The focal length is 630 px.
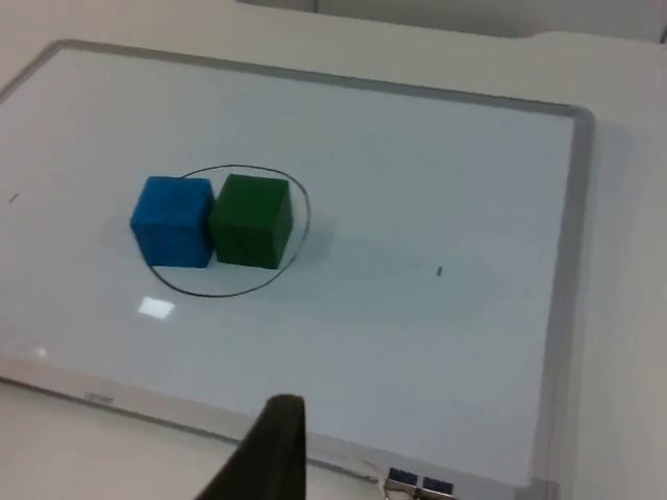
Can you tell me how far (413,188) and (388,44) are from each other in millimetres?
233

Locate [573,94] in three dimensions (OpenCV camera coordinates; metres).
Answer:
(0.235, -0.170, 0.623)

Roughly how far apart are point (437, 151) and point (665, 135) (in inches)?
8.07

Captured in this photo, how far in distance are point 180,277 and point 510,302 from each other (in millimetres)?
250

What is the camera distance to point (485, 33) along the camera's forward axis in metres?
0.742

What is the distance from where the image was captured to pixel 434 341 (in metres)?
0.446

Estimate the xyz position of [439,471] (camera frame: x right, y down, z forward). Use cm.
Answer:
(6.4, 12.3, 38.5)

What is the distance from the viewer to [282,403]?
11.2 cm

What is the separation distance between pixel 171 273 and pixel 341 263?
5.25 inches

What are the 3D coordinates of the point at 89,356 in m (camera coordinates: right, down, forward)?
(-0.172, 0.063, 0.454)

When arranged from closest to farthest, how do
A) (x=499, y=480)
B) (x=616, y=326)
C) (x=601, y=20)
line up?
(x=499, y=480) → (x=616, y=326) → (x=601, y=20)

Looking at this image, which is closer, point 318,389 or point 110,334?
point 318,389

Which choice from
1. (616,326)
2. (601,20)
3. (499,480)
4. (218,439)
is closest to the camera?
(499,480)

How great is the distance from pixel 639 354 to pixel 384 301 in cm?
17.6

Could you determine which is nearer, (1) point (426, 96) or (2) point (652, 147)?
(2) point (652, 147)

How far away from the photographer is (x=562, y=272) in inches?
18.88

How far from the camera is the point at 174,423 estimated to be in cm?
41.7

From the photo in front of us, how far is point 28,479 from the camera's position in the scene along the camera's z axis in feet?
1.306

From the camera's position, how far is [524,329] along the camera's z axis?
1.470 feet

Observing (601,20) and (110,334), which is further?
(601,20)

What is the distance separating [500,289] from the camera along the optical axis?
18.57 inches

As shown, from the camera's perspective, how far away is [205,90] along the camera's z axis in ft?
2.157

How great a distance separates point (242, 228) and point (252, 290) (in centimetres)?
5.1
